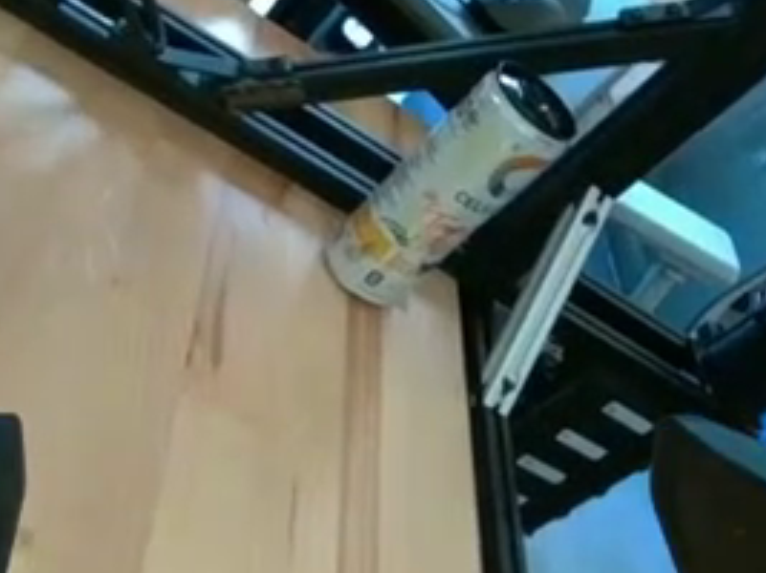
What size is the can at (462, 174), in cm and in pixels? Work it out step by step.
Actual size: about 16.0 cm
Endpoints: (347, 290), (550, 87)
Size in pixels = sqrt((550 - 347)^2 + (290 - 87)^2) = 287 px
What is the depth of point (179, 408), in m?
0.432
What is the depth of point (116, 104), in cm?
54.4
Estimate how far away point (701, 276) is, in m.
1.181
